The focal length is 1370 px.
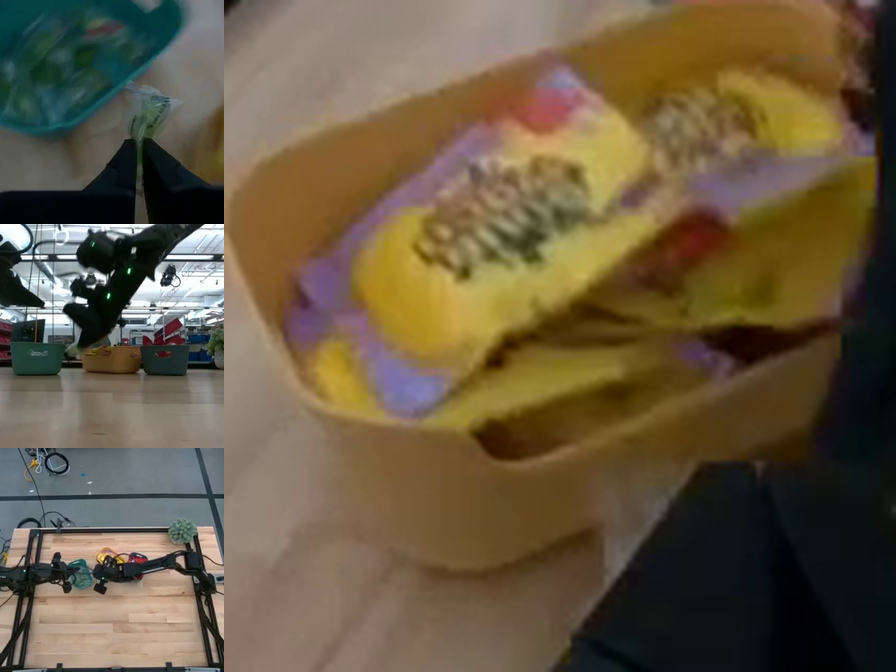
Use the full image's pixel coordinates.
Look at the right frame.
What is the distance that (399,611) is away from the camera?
11.38 inches

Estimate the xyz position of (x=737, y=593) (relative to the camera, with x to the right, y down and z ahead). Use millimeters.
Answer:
(10, 15, 80)

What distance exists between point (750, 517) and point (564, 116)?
0.719 feet

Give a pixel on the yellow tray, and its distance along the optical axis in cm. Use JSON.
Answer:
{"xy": [483, 484], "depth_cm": 26.4}

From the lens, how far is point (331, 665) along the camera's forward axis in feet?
0.92

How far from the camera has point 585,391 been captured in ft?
0.88

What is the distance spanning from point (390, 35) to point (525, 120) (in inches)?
6.84

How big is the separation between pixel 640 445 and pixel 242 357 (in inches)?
5.21

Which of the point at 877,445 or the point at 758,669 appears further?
the point at 877,445

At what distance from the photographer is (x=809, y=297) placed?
0.27 m

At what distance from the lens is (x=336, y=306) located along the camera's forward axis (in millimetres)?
300

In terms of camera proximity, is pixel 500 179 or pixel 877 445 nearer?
pixel 877 445

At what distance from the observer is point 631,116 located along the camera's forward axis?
1.026 ft

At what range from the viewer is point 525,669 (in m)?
0.27

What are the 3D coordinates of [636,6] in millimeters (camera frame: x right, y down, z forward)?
(26, -111, 457)

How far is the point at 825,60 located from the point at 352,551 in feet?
0.50

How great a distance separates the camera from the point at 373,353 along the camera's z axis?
28.2 cm
